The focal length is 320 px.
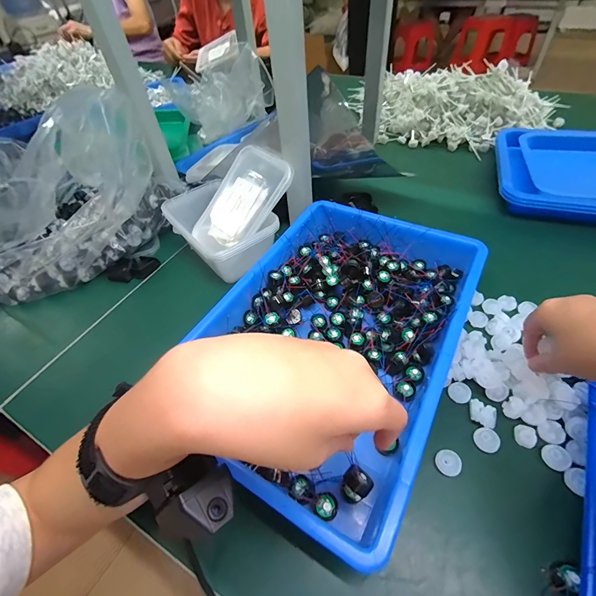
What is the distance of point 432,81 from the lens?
2.351ft

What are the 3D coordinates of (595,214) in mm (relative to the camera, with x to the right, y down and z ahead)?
(435, -122, 468)

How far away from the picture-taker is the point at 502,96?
64.9cm

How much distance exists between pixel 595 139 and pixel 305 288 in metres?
0.645

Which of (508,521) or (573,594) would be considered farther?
(508,521)

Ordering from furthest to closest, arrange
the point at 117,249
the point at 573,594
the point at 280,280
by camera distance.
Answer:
the point at 117,249 > the point at 280,280 > the point at 573,594

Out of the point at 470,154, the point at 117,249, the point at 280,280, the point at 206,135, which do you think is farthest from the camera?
the point at 206,135

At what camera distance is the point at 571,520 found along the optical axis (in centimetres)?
26.0

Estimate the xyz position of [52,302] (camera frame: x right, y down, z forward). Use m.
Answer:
(-0.370, 0.007, 0.481)

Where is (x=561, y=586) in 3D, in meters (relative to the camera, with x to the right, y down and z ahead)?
(0.190, 0.208, 0.231)

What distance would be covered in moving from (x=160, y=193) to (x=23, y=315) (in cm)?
27.9

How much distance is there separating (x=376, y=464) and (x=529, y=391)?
0.169m

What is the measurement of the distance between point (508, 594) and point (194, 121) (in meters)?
0.916

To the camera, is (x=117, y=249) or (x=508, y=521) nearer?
(x=508, y=521)

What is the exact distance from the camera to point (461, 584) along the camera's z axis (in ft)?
0.796

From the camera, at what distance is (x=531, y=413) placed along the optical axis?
30.6cm

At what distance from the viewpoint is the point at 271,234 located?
0.442 m

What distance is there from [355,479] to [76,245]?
0.496 meters

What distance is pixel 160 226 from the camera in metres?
0.546

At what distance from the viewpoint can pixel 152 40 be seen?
1.573 m

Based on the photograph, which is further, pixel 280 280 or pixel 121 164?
pixel 121 164

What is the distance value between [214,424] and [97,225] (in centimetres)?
47.3

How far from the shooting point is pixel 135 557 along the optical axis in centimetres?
87.8
